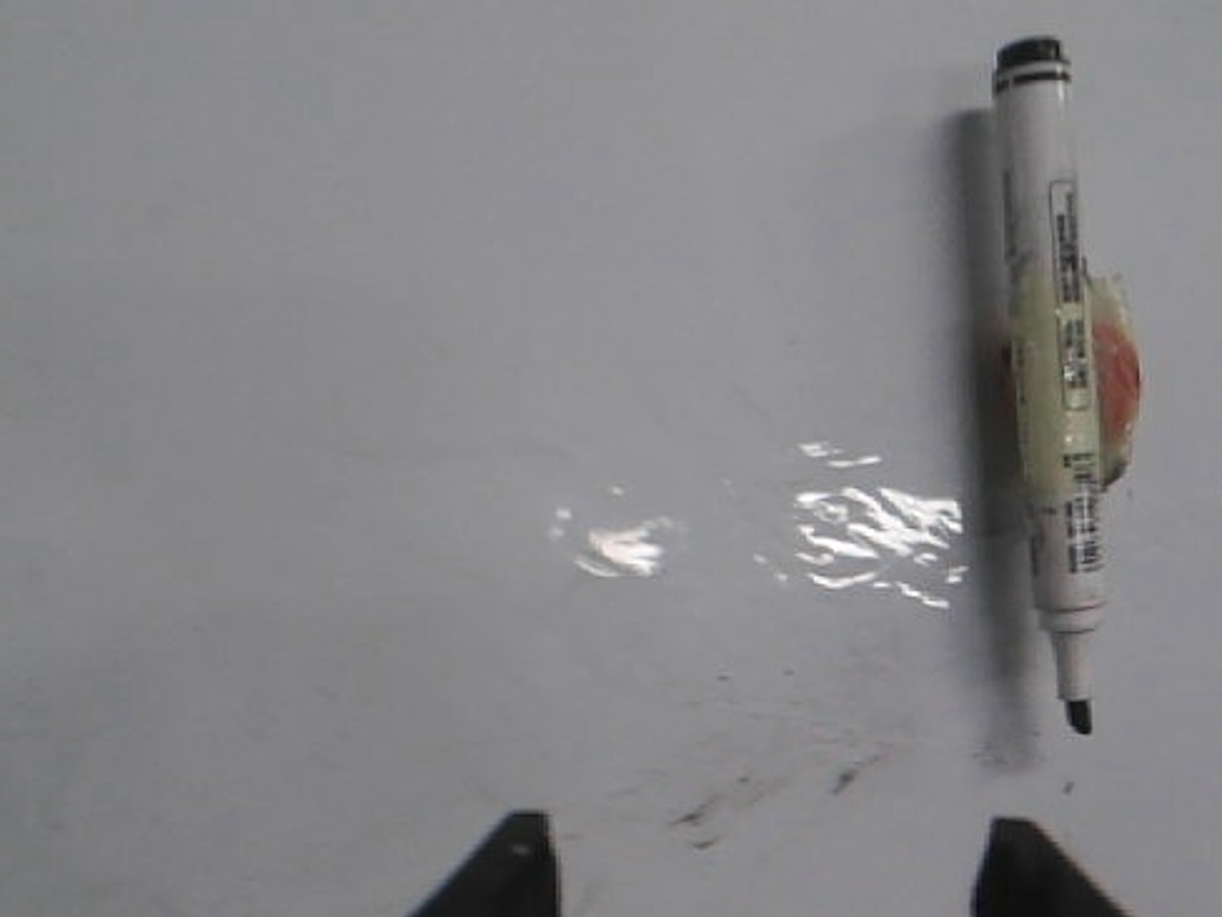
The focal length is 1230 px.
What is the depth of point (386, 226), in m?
0.23
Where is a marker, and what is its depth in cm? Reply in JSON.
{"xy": [1050, 289], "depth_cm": 24.1}
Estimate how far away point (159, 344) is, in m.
0.23
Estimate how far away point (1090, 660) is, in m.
0.27
